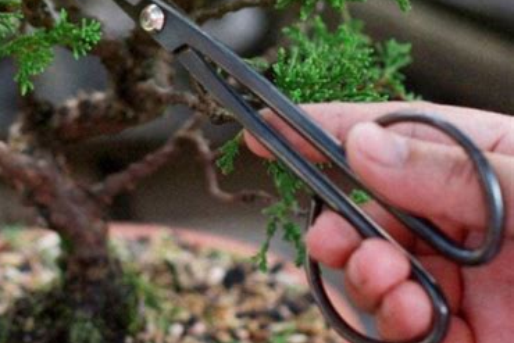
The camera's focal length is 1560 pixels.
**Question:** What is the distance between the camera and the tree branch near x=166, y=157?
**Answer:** Roughly 64.1 cm from the viewpoint.

